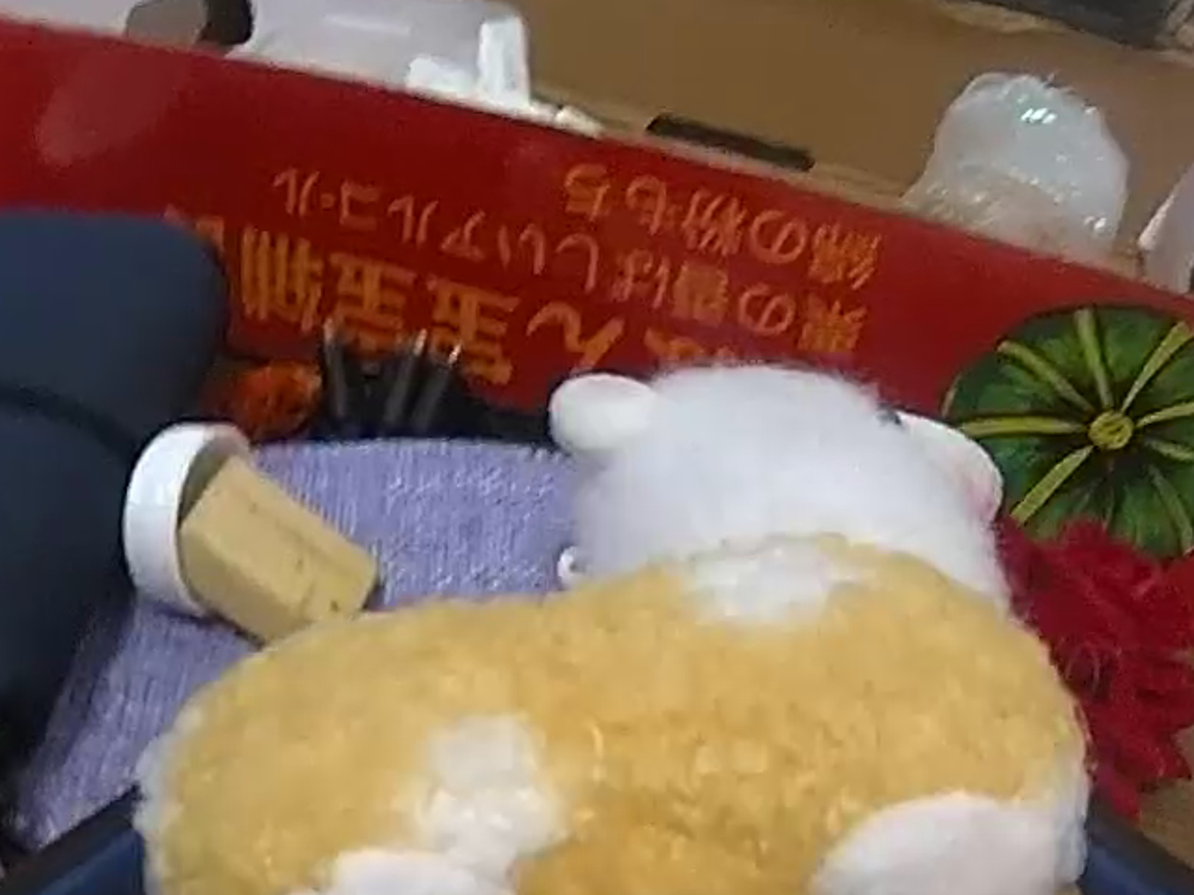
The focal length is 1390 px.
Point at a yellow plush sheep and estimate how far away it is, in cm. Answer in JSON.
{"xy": [735, 817], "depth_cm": 10.6}
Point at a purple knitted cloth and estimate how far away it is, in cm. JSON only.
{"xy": [444, 513], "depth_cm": 24.0}
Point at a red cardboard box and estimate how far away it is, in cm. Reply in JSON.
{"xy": [1161, 396], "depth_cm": 23.8}
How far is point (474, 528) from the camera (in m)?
0.238
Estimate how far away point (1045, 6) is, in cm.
53.6
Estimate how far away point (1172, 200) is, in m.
0.426
